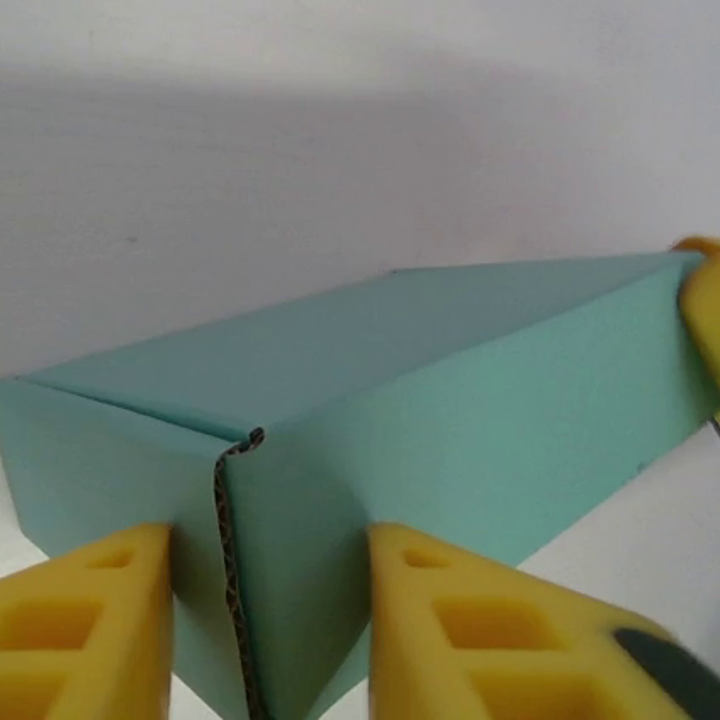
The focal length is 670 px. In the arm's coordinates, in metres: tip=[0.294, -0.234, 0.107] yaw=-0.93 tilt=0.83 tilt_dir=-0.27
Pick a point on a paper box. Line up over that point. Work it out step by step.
Paper box: at (469, 405)
Going straight down, the gripper lands at: (279, 559)
Error right in the picture ≈ 0.031 m
Error up in the picture ≈ 0.019 m
Picture right, in the arm's axes = (cos(yaw), sin(yaw)) = (cos(-0.93), sin(-0.93)) = (0.598, -0.802)
Picture up, in the arm's axes = (-sin(yaw), cos(yaw)) = (0.802, 0.598)
Move = error right × picture right + error up × picture up = 0.031 × (0.598, -0.802) + 0.019 × (0.802, 0.598) = (0.034, -0.014) m
New position = tip + move = (0.294, -0.234) + (0.034, -0.014) = (0.328, -0.248) m
Distance to move = √(0.034² + (-0.014)²) = 0.037 m
Already lined up (within 0.02 m)? 0.037 ≥ 0.02, so no
